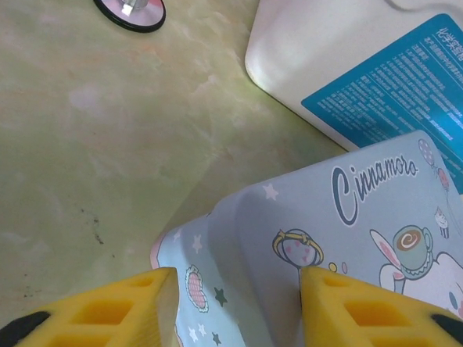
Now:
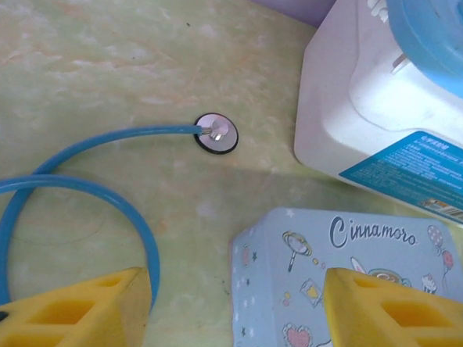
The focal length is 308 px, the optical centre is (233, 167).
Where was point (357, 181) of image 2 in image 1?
[323, 118]
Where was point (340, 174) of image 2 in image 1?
[304, 102]
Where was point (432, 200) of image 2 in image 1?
hidden
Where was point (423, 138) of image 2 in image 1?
[440, 33]
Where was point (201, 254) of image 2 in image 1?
[61, 168]
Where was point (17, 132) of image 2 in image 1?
out of view
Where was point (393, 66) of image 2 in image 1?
out of view
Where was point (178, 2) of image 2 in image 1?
out of view
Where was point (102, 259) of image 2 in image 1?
out of view
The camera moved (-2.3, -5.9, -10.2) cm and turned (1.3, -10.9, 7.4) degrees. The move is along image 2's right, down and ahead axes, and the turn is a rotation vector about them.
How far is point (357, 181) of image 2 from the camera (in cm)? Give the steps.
Same point in image 1: (323, 118)
Lens distortion: small
Corrected for the turn = (323, 118) rotated by (-1.3, 10.9, -7.4) degrees = (383, 106)
Parallax in y = 106 − 181 = -75 px
Pixels from centre = 106 − 167 = -61 px
Depth = (focal length × move down − pixels from centre × move ahead) ÷ parallax = (308 × (-5.9) − (-61) × (-10.2)) ÷ (-75) = (-1817.2 − 622.2) ÷ (-75) = -2439.4 ÷ (-75) = 32.5 cm
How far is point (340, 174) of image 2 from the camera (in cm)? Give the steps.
Same point in image 1: (304, 102)
Lens distortion: small
Corrected for the turn = (304, 102) rotated by (-1.3, 10.9, -7.4) degrees = (359, 92)
Parallax in y = 92 − 174 = -82 px
Pixels from centre = 92 − 167 = -75 px
Depth = (focal length × move down − pixels from centre × move ahead) ÷ parallax = (308 × (-5.9) − (-75) × (-10.2)) ÷ (-82) = (-1817.2 − 765) ÷ (-82) = -2582.2 ÷ (-82) = 31.5 cm
